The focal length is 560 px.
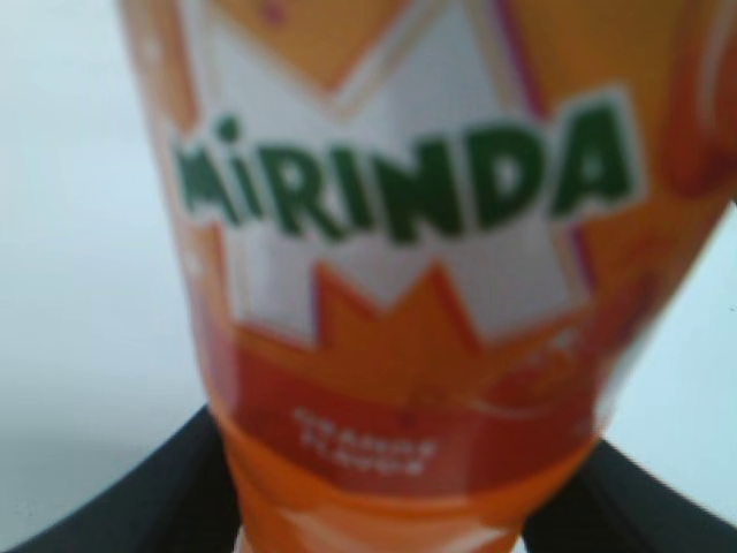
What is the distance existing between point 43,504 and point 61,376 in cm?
4.2

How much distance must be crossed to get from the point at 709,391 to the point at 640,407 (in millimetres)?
26

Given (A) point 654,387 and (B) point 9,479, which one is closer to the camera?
(B) point 9,479

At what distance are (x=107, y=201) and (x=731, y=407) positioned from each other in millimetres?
242

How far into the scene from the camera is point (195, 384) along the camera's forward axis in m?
0.182

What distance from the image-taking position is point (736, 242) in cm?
24.5

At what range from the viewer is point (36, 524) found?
148mm

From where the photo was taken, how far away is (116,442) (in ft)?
0.545

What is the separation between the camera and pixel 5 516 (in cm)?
14.9

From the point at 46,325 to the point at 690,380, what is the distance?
219 mm

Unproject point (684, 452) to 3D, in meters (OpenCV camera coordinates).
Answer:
(0.095, 0.059, 0.173)

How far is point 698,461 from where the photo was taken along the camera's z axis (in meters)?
0.170

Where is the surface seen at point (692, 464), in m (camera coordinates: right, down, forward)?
(0.096, 0.061, 0.170)

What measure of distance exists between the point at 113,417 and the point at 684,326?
0.197 metres

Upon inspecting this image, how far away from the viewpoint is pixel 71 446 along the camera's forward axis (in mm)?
165

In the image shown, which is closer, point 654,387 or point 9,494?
point 9,494

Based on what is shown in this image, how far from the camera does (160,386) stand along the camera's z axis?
181mm

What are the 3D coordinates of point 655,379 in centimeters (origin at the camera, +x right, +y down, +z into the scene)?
(9.6, 4.1, 19.2)

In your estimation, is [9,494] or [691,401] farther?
[691,401]

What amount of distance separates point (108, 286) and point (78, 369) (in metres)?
0.037

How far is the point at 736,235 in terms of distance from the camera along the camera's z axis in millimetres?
249
